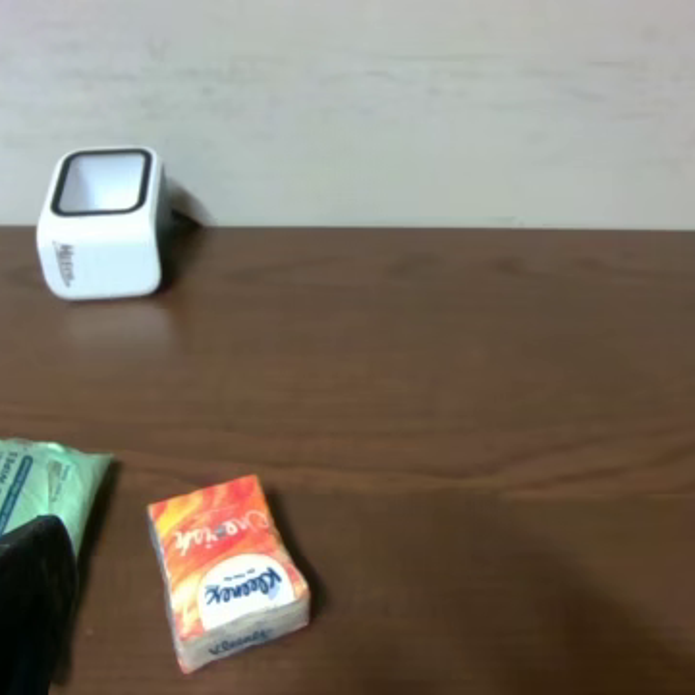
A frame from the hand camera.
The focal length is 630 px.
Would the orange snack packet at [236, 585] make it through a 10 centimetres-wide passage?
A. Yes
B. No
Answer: A
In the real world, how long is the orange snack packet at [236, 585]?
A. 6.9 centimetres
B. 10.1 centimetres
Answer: A
